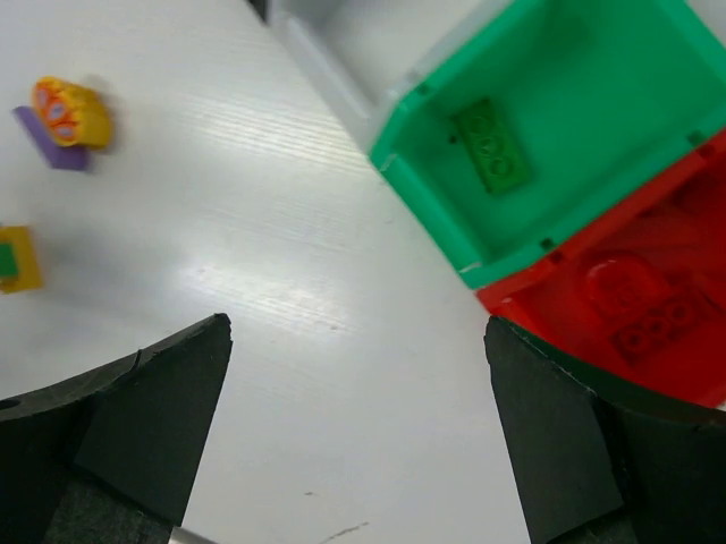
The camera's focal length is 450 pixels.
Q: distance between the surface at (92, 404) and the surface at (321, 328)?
Approx. 0.298m.
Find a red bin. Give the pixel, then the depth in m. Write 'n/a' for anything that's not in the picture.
(682, 237), 0.293m
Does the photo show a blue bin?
No.
